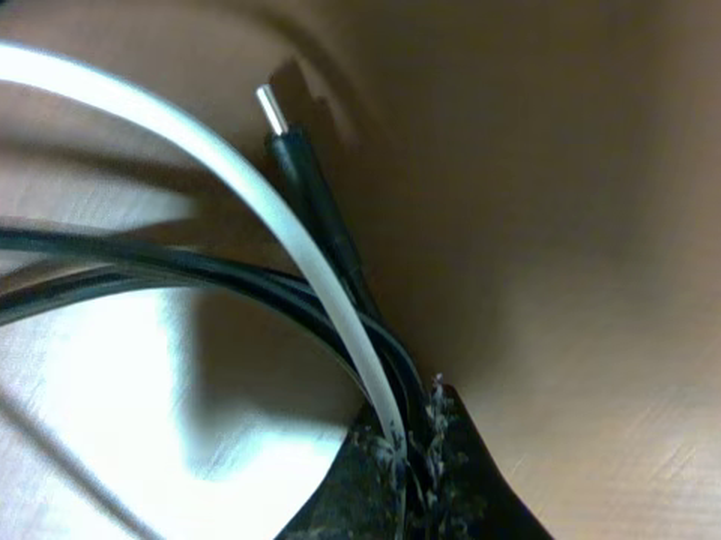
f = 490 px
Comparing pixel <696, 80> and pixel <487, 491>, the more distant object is pixel <696, 80>.
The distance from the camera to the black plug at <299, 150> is 82 millimetres.
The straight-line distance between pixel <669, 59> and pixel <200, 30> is 83 millimetres.
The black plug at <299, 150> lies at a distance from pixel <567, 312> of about 61 millimetres.
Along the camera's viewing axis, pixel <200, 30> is 80 millimetres out.
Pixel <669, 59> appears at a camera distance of 86 millimetres.
